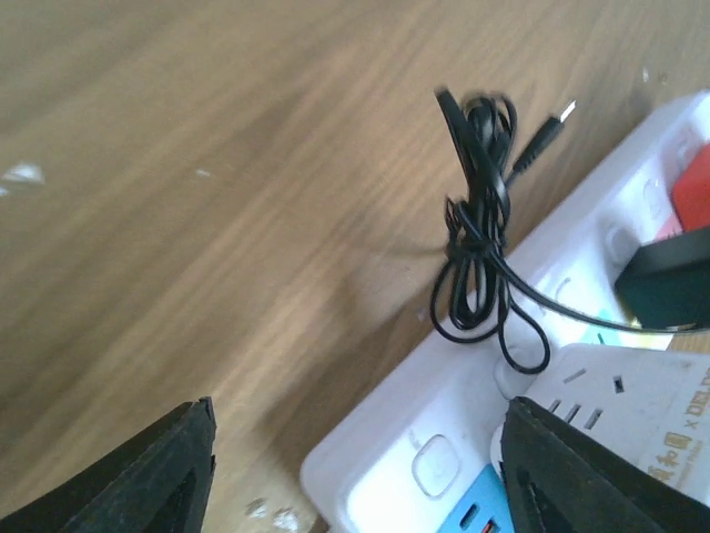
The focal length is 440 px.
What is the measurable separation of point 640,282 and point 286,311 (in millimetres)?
140

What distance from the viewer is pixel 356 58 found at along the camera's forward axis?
16.3cm

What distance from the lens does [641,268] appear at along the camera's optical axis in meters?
0.18

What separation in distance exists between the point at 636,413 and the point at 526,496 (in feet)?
0.17

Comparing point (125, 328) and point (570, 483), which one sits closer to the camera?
point (570, 483)

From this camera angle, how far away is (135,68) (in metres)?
0.12

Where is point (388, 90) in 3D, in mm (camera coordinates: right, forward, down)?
(14, 169, -70)

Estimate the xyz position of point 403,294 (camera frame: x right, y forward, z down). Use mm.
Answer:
(19, 164, 9)

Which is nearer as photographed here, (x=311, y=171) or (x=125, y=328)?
(x=125, y=328)

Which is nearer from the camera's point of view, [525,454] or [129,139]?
[525,454]

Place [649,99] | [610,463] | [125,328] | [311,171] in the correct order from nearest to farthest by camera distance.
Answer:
[610,463], [125,328], [311,171], [649,99]

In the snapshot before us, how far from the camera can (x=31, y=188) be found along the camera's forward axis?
110mm

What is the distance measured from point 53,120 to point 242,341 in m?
0.08

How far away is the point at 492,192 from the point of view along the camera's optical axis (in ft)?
0.37

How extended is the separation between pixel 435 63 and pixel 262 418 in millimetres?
155

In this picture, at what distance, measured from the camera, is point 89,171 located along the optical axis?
11.6cm

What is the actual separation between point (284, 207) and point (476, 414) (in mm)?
91

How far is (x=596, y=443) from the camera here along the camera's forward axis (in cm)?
7.0

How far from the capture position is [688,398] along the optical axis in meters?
0.11

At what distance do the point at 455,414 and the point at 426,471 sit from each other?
0.061 ft

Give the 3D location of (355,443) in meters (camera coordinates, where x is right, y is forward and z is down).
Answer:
(0.001, 0.129, 0.051)

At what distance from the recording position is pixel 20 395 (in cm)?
10.5

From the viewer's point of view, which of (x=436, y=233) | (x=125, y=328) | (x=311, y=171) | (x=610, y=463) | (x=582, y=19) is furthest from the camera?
(x=582, y=19)
